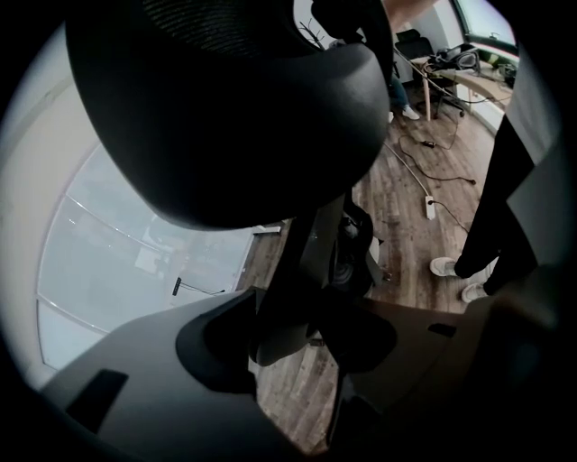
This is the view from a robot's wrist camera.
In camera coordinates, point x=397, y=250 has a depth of 80.3 cm.
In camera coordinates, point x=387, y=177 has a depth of 107.1 cm.
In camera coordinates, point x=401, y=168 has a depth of 99.5 cm.
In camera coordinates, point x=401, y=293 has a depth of 66.9 cm.
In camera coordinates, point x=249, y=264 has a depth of 180.2 cm.
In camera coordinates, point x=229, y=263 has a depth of 170.4 cm.
